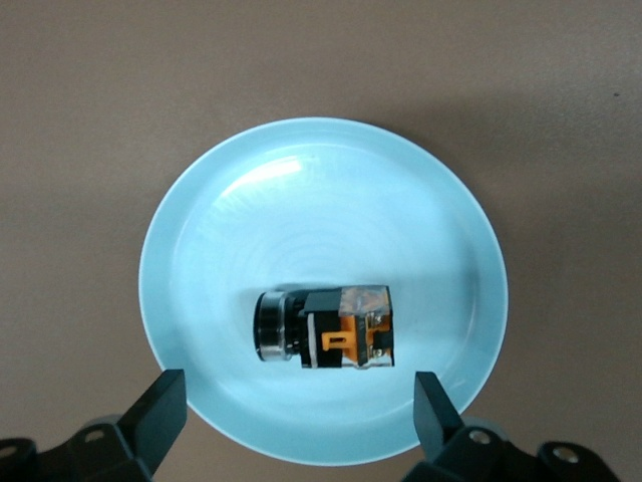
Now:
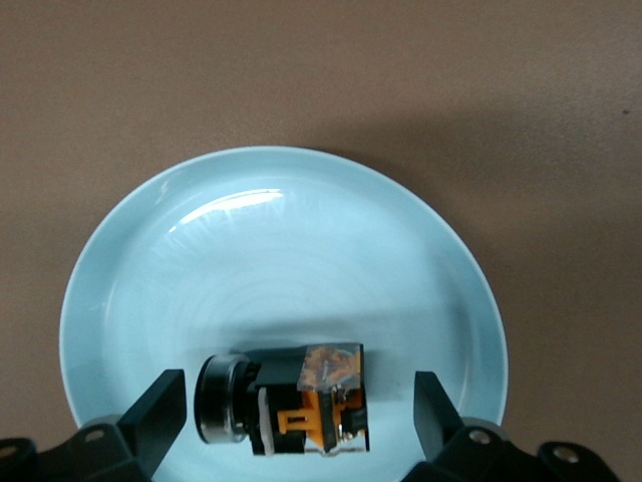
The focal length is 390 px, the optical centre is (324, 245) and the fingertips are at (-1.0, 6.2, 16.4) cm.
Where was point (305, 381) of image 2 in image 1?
[344, 309]
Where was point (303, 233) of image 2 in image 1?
[342, 192]
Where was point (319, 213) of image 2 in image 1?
[356, 175]
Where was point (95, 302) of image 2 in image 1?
[165, 248]
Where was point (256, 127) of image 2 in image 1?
[305, 101]
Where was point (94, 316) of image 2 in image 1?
[164, 260]
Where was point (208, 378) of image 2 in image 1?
[263, 308]
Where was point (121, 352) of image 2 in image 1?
[185, 290]
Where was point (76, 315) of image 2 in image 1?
[151, 258]
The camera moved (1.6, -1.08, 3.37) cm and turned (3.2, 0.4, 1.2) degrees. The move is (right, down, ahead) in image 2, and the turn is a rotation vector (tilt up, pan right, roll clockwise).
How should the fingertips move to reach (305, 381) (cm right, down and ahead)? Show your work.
In image 1: (344, 309)
Lens distortion: small
Without the rotation = (344, 309) rotated by (-3.2, -0.4, -1.2) degrees = (343, 331)
Disparity in y = 331 - 381 = -50 px
Pixels from centre = 331 - 245 = 86 px
Depth = (focal length * move down - pixels from centre * move ahead) / disparity = (390 * (-1.08) - 86 * 3.37) / (-50) = (-421.2 - 289.82) / (-50) = -711.02 / (-50) = 14.2 cm
Right of the camera = (x - centre x) * depth / focal length = (305 - 324) * 14.2 / 390 = -0.7 cm
Down from the camera = (y - centre y) * depth / focal length = (381 - 245) * 14.2 / 390 = 5.0 cm
Offset = (right, down, depth) - fingertips = (-0.7, 5.0, 14.2) - (-1.0, 6.2, 16.4) = (0.3, -1.2, -2.2) cm
Is that point where the fingertips would close? maybe
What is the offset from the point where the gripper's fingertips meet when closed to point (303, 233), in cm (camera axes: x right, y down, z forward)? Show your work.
In image 1: (342, 192)
Lens distortion: small
Without the rotation = (342, 192) rotated by (-3.2, -0.4, -1.2) degrees = (338, 214)
Disparity in x = 338 - 303 = 35 px
Pixels from centre = 338 - 324 = 14 px
Depth = (focal length * move right - pixels from centre * move ahead) / disparity = (390 * 1.6 - 14 * 3.37) / 35 = (624 - 47.18) / 35 = 576.82 / 35 = 16.5 cm
Right of the camera = (x - centre x) * depth / focal length = (303 - 324) * 16.5 / 390 = -0.9 cm
Down from the camera = (y - centre y) * depth / focal length = (233 - 245) * 16.5 / 390 = -0.5 cm
Offset = (right, down, depth) - fingertips = (-0.9, -0.5, 16.5) - (-1.0, 6.2, 16.4) = (0.1, -6.7, 0.1) cm
Is that point where the fingertips would close? no
